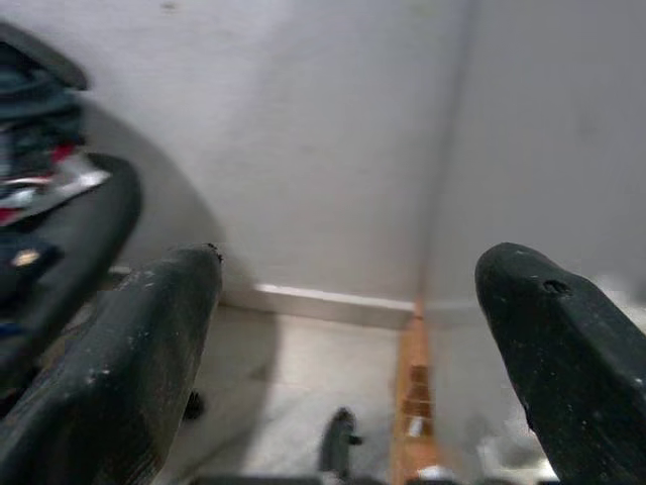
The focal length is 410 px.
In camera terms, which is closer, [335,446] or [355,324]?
[335,446]

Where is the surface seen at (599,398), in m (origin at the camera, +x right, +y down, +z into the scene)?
(0.041, 0.023, 0.060)

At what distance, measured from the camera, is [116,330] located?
6.1cm

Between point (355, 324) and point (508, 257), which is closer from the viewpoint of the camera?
point (508, 257)

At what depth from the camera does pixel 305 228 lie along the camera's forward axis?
2.580ft

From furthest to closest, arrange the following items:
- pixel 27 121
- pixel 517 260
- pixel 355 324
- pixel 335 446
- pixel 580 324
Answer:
pixel 355 324
pixel 335 446
pixel 27 121
pixel 517 260
pixel 580 324

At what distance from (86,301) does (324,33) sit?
45.9 cm

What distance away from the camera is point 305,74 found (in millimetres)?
581

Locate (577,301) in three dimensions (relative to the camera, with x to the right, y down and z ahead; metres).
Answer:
(0.043, 0.010, 0.069)

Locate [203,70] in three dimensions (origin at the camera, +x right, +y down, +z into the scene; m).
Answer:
(-0.180, -0.258, 0.604)

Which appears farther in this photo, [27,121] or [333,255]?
[333,255]

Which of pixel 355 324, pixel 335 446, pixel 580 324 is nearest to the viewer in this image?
pixel 580 324

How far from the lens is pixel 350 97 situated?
590 mm

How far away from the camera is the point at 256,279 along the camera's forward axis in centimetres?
89.4

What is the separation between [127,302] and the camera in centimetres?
6.6

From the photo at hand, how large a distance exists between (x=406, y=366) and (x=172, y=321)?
738 mm

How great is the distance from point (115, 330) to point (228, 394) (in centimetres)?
84.3

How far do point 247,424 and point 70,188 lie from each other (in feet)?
1.74

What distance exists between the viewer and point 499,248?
9.7 cm

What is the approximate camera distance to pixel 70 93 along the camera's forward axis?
545 millimetres

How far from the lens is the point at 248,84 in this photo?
60.7cm

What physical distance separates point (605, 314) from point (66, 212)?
23.36 inches

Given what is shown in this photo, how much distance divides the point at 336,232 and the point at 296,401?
34.7 cm
